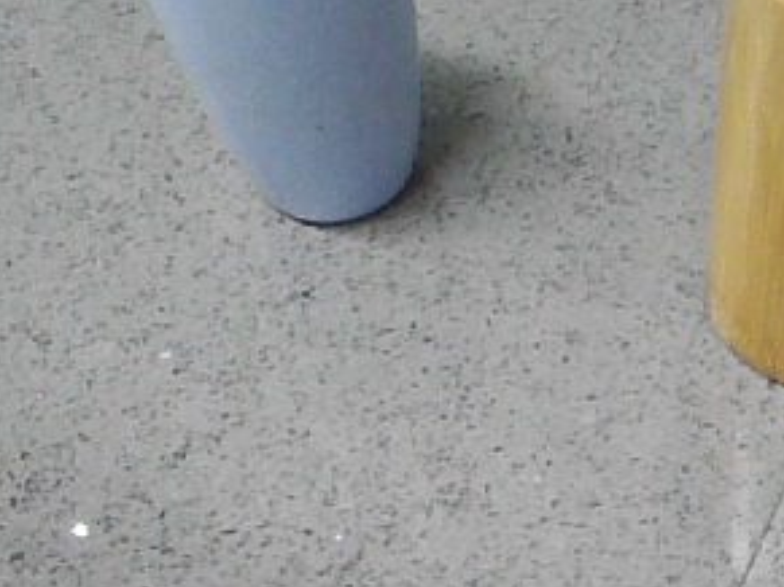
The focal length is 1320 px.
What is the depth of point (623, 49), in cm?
48.3
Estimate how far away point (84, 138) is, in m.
0.466
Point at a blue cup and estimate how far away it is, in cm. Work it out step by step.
Location: (300, 55)
Opposite edges: (164, 35), (413, 9)
Size in pixels = √((413 − 164)² + (35 − 9)²) = 250 px
Real size ≈ 7.0 cm
Depth = focal length × real size / size in pixels = 1320 × 7.0 / 250 = 37.0 cm
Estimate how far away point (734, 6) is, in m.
0.316
